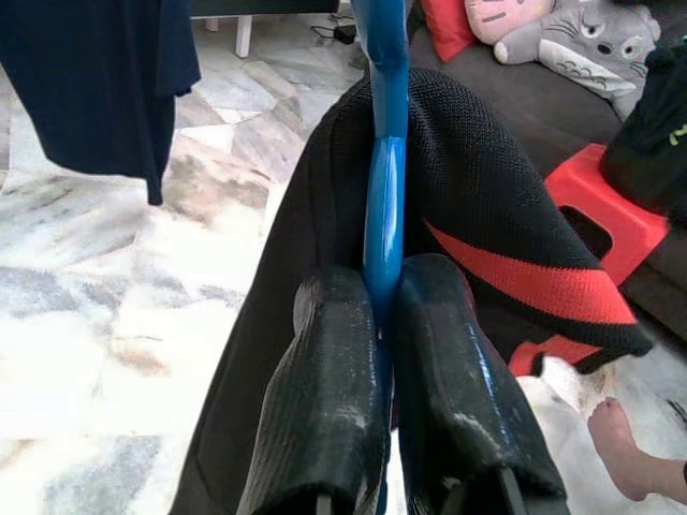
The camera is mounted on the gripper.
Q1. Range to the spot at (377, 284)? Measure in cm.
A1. 9.0 centimeters.

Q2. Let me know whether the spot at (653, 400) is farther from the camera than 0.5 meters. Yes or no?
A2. Yes.

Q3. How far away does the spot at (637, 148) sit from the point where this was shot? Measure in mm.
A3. Around 894 millimeters.

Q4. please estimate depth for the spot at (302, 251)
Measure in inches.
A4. It's roughly 4.6 inches from the lens.

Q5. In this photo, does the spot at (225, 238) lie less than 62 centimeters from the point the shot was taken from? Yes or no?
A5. No.

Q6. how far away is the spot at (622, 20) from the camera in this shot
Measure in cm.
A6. The depth is 123.1 centimeters.

